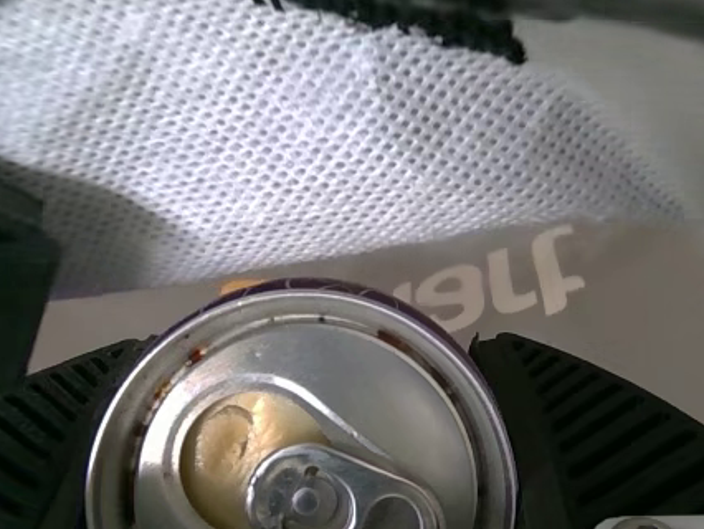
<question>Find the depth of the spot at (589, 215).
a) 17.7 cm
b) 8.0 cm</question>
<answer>b</answer>
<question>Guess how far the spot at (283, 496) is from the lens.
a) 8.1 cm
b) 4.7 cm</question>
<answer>a</answer>
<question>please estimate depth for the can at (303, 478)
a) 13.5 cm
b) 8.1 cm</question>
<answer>b</answer>
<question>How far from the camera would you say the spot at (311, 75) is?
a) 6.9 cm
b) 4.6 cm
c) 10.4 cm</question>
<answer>a</answer>
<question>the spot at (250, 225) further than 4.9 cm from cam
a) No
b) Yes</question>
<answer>b</answer>
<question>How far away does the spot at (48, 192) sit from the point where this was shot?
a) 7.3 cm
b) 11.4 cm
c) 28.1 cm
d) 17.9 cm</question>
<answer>a</answer>
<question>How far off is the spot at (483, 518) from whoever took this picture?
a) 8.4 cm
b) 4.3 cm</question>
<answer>a</answer>
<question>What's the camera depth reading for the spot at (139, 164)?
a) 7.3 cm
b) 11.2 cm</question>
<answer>a</answer>
